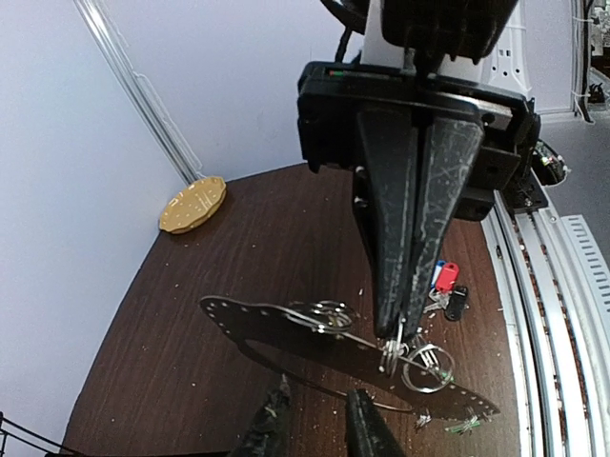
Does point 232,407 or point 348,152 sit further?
point 232,407

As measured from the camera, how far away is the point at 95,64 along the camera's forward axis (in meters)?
0.57

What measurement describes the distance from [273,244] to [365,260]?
0.18m

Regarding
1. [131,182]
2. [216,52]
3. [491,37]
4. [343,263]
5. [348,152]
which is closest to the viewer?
[491,37]

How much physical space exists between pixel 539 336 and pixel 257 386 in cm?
34.6

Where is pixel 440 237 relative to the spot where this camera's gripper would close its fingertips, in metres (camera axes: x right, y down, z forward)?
(0.039, -0.052, 0.003)

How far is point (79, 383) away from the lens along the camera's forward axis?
0.46 m

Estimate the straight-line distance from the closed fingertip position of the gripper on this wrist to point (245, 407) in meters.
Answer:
0.32

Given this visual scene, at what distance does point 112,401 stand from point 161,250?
0.36 metres

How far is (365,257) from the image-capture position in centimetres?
46.6

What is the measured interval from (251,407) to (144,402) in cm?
19.5

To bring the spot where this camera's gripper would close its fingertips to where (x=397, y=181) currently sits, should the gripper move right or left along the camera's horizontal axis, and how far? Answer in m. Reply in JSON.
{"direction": "right", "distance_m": 0.026}

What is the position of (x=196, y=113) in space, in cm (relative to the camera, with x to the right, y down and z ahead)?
(-29.5, -31.1, 72.7)

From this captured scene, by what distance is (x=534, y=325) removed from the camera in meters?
0.30

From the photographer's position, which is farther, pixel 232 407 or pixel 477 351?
pixel 232 407

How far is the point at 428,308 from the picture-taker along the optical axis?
14.51 inches

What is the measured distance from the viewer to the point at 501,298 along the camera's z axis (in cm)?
34.0

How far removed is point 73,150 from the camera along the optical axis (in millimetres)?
527

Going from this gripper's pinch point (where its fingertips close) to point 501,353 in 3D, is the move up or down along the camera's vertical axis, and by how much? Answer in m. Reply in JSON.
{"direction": "down", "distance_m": 0.075}

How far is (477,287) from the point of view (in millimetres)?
364

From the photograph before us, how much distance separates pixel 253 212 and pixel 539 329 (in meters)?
0.55

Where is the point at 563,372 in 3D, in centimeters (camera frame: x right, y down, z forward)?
(26.4, 14.3, 24.8)

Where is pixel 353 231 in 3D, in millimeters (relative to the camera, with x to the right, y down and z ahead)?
(62, -10, 511)

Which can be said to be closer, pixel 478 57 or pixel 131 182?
pixel 478 57

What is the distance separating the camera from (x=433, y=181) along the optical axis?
0.10 meters

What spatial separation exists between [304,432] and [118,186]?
2.117ft

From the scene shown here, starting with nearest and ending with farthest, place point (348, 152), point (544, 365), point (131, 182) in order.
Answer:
1. point (348, 152)
2. point (544, 365)
3. point (131, 182)
